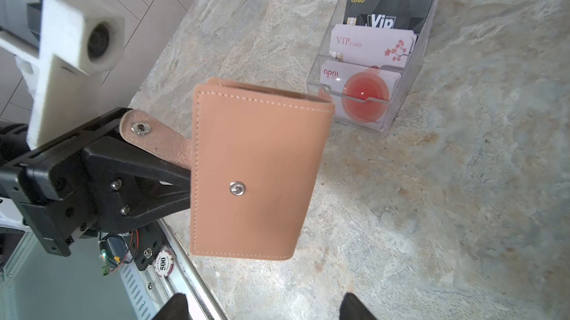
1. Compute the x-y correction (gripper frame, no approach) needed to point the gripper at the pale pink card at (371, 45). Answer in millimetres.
121 millimetres right, then 88 millimetres up
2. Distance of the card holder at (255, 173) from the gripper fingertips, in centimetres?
About 6.3 centimetres
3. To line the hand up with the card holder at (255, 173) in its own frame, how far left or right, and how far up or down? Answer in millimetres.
4 millimetres left, then 26 millimetres up
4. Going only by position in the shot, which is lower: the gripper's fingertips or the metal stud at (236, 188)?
The gripper's fingertips
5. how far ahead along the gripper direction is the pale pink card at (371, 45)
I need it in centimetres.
About 23.0 centimetres
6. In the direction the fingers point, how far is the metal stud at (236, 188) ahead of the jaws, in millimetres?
About 56 millimetres
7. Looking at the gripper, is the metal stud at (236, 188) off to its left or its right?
Left
